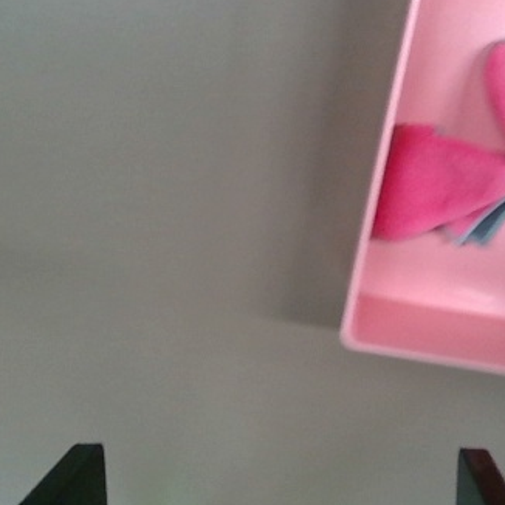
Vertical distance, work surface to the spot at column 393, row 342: 8.9 cm.
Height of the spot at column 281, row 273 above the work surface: 0.0 cm.
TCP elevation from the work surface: 40.3 cm.
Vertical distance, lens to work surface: 54.3 cm.
